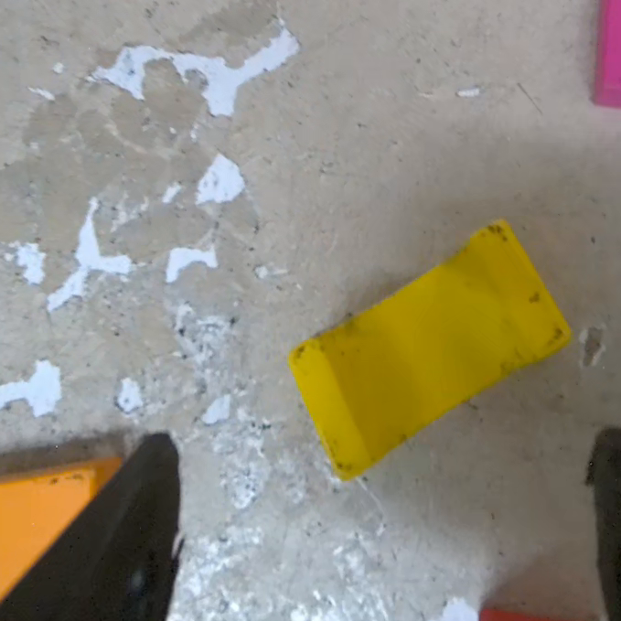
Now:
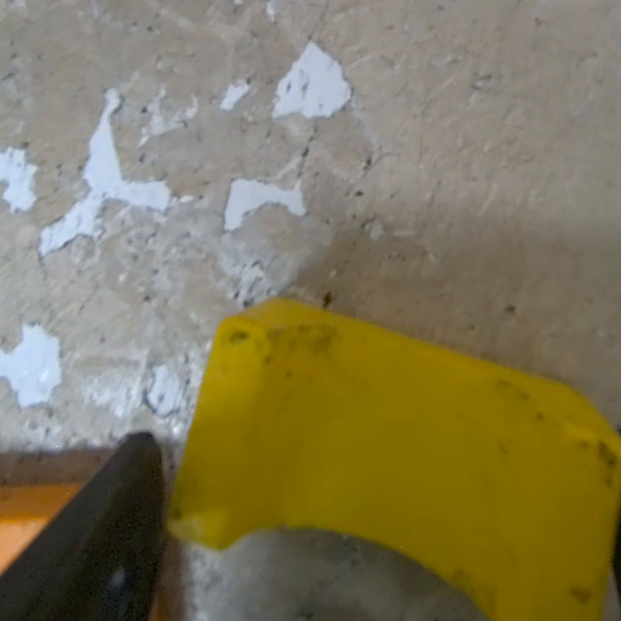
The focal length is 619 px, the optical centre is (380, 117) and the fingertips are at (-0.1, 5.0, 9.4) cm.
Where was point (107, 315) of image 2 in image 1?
[91, 348]
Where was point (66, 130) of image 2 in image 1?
[64, 227]
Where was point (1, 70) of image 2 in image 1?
[22, 192]
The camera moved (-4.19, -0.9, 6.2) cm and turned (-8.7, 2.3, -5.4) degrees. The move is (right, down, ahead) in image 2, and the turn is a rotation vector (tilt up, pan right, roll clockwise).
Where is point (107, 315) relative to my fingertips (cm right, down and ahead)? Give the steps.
In image 1: (91, 348)
Lens distortion: small, but non-square pixels can throw off triangulation
Depth by eye ≈ 11.8 cm
Right of the camera ≈ -5.2 cm
Down from the camera ≈ 3.5 cm
From the fingertips = (right, down, depth) − fingertips = (-5.2, 3.5, 11.8) − (-0.1, 5.0, 9.4) = (-5.1, -1.5, 2.4) cm
Between the fingers? no
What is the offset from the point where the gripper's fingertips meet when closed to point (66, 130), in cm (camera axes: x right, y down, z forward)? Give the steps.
In image 1: (64, 227)
Lens distortion: small
With the camera's turn undone = (64, 227) rotated by (8.7, -2.3, 5.4) degrees = (31, 102)
Disparity in x = 31 − 66 = -35 px
Pixels from centre = 31 − 380 = -349 px
Depth = (focal length × move right − pixels from centre × move ahead) / disparity = (619 × (-4.19) − (-349) × 6.2) / (-35) = (-2593.61 − (-2163.8)) / (-35) = -429.81 / (-35) = 12.3 cm
Right of the camera = (x − centre x) × depth / focal length = (66 − 380) × 12.3 / 619 = -6.2 cm
Down from the camera = (y − centre y) × depth / focal length = (130 − 117) × 12.3 / 619 = 0.3 cm
From the fingertips = (right, down, depth) − fingertips = (-6.2, 0.3, 12.3) − (-0.1, 5.0, 9.4) = (-6.1, -4.7, 2.9) cm
Between the fingers? no
